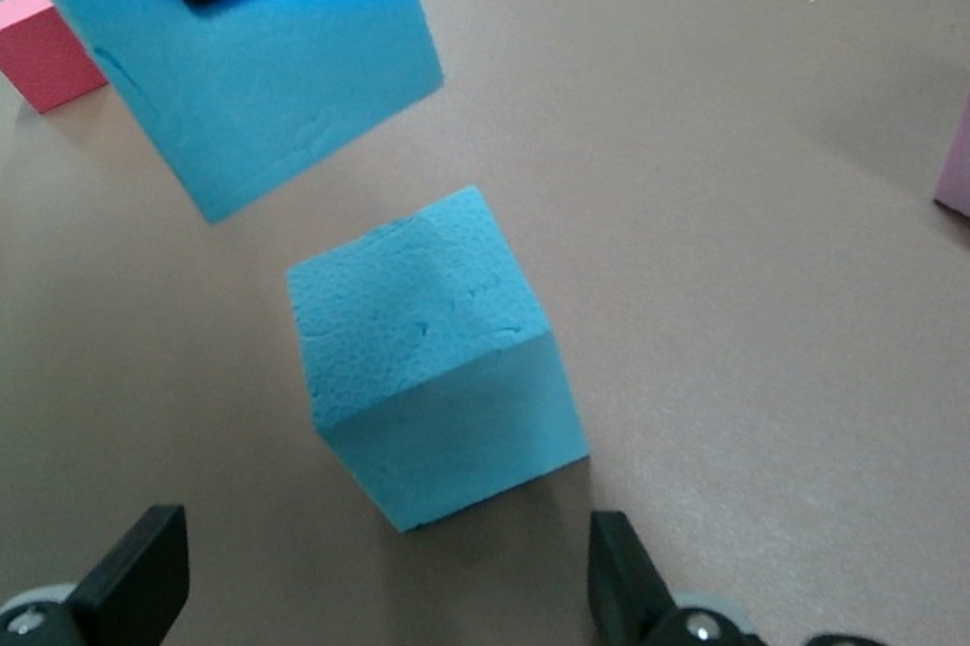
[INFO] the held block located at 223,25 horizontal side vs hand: Left
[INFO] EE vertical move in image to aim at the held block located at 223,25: Up
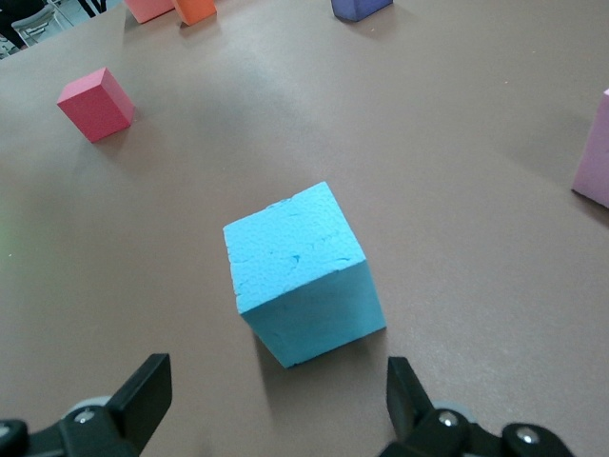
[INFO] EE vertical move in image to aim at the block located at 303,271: Up
